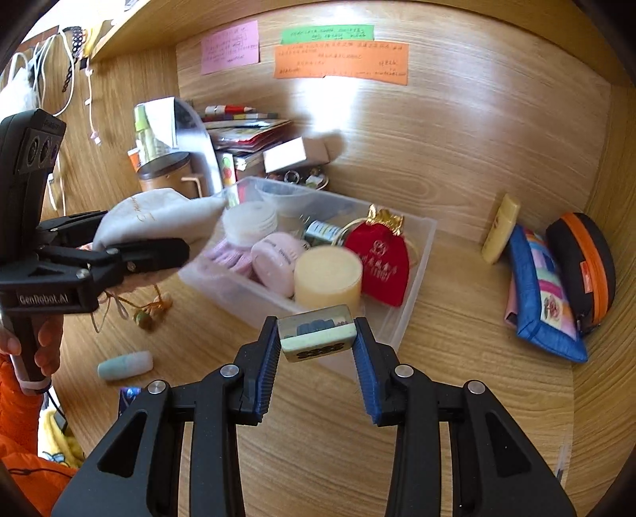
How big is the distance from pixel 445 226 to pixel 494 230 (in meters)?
0.084

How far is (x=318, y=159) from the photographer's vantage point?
0.335 meters

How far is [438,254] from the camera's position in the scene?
31.0cm

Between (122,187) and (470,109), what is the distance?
1.982 feet

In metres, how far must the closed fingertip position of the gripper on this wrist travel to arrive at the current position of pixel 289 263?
0.094

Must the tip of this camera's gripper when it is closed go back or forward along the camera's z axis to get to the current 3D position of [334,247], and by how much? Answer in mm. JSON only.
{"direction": "forward", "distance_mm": 76}

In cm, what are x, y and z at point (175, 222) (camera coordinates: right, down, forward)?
(-7.5, -2.2, 11.7)

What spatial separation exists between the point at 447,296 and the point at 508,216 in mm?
135

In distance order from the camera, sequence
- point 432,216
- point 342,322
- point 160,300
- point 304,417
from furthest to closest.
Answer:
point 432,216
point 160,300
point 304,417
point 342,322

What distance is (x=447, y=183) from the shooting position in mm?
303

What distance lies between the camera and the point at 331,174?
382 mm

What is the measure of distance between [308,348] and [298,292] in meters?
0.089

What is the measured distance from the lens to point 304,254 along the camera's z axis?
0.661ft

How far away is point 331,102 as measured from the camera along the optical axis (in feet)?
1.010

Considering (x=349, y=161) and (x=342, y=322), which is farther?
(x=349, y=161)

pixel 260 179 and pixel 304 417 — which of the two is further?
pixel 260 179

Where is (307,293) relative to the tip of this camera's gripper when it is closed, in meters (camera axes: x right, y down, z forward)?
(-0.006, -0.015, 0.049)

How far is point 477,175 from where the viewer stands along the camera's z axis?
272 mm

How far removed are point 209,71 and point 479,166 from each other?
1.629 ft

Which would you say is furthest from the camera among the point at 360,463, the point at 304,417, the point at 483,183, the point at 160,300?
the point at 483,183

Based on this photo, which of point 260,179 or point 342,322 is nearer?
point 342,322

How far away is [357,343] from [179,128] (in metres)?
0.387

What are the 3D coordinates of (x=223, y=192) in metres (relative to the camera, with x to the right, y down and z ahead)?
(-0.116, -0.092, 0.292)

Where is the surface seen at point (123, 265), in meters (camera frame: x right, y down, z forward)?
(-0.097, 0.001, 0.098)

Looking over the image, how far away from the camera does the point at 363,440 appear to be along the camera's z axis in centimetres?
14.8

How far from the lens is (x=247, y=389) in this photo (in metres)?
0.069

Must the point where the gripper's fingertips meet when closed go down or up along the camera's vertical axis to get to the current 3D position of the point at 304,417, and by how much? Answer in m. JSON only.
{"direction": "down", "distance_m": 0.082}
